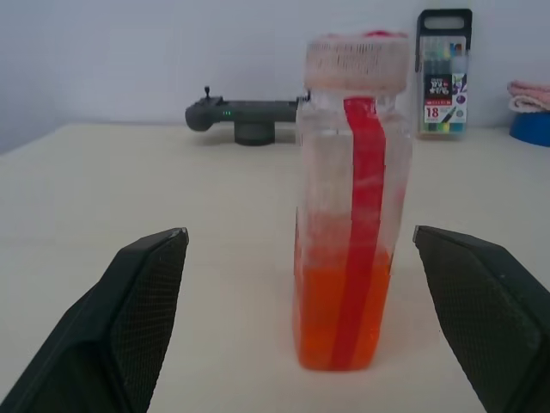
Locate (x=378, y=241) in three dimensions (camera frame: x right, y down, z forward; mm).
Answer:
(42, 14, 139)

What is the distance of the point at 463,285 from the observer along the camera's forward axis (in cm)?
7.9

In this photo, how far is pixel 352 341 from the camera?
167 millimetres

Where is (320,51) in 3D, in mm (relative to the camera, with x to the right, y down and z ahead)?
(16, -55, 120)

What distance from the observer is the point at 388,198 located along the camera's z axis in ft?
0.43

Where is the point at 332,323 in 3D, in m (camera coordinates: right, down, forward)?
(0.027, 0.055, 0.162)

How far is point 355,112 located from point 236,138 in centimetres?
42.5

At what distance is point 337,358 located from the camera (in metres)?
0.17

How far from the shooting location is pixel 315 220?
13.9 cm

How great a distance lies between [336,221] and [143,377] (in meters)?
0.09

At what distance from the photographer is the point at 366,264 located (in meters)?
0.14

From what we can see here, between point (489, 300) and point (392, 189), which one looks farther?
point (392, 189)

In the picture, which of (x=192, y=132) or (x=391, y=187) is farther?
(x=192, y=132)

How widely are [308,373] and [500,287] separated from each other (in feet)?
0.44

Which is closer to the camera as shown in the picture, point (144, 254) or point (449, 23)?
point (144, 254)

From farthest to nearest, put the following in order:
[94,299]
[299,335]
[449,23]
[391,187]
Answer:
1. [449,23]
2. [299,335]
3. [391,187]
4. [94,299]

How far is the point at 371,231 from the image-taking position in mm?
137

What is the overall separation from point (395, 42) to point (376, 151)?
0.123 ft

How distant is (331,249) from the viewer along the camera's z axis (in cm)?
14.3

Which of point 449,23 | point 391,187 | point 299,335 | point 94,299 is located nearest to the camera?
point 94,299

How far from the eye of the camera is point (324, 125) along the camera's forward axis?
0.12 m

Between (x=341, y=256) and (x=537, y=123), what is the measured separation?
544 mm
